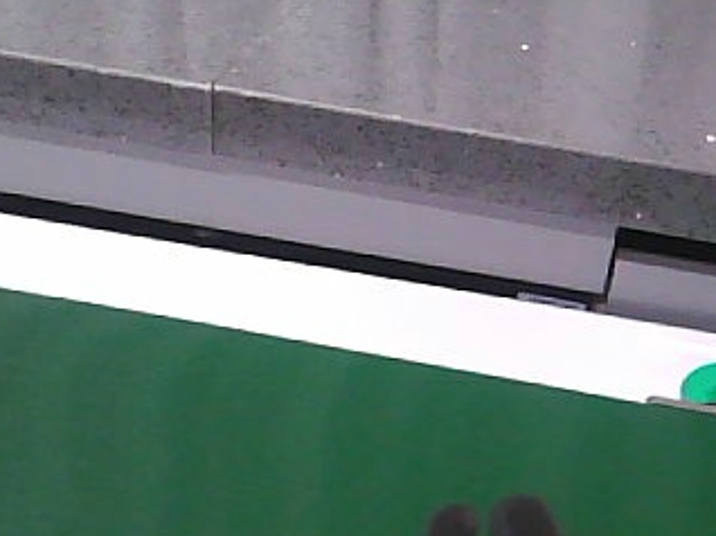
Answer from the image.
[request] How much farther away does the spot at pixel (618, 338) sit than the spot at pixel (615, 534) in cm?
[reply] 23.7
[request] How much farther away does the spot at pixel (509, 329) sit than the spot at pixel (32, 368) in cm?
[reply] 17.8
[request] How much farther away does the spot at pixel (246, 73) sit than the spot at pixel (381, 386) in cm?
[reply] 20.3
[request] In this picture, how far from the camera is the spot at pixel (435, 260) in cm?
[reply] 61.2
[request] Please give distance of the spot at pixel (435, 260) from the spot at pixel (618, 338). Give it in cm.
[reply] 10.9
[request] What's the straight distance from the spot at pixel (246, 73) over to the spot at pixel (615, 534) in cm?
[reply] 35.6
